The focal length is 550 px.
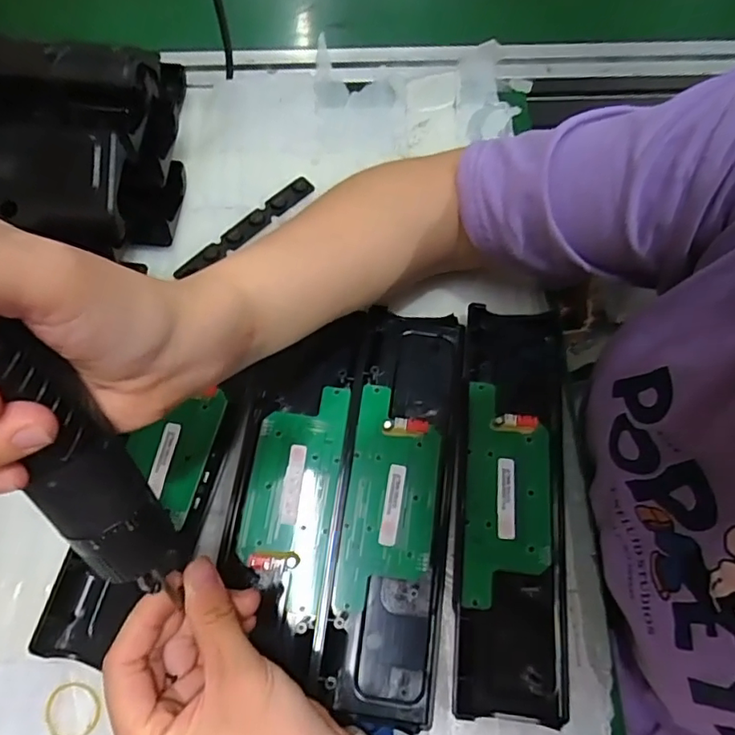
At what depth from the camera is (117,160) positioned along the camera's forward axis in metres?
0.36

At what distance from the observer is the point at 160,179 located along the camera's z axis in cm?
39.5

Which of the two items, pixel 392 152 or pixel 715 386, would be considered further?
pixel 392 152

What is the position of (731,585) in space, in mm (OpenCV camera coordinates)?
(160, 96, 242)

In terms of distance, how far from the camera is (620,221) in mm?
275

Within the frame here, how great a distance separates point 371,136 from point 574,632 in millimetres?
384

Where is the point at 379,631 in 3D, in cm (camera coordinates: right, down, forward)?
(0.7, 15.7, 32.7)

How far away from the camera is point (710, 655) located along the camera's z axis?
248 mm

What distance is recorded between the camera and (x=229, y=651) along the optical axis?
9.65 inches

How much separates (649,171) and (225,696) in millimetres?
301

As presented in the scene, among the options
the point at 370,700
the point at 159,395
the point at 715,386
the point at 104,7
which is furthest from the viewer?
the point at 104,7

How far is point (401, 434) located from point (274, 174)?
0.771 feet

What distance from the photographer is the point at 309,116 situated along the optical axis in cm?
45.5

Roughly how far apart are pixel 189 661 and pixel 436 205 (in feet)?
0.90

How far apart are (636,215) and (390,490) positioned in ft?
0.68

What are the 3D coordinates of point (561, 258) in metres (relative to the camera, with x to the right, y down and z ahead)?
(0.109, -0.061, 0.311)

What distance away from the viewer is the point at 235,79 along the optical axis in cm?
46.7

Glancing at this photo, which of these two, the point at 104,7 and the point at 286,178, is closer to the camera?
the point at 286,178

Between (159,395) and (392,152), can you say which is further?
(392,152)

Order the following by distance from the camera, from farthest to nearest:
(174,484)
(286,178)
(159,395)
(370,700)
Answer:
1. (286,178)
2. (174,484)
3. (370,700)
4. (159,395)

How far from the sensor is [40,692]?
0.31 m

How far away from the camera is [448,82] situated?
0.46 m

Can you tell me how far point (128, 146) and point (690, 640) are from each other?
0.43 metres
